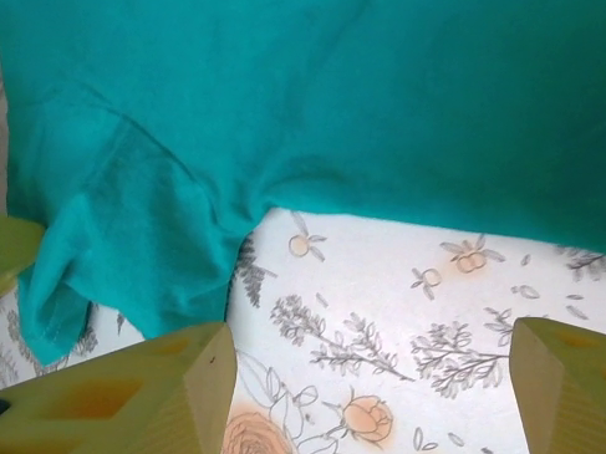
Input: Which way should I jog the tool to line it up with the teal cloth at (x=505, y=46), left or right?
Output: right
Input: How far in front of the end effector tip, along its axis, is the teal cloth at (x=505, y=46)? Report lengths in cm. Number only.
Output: 7
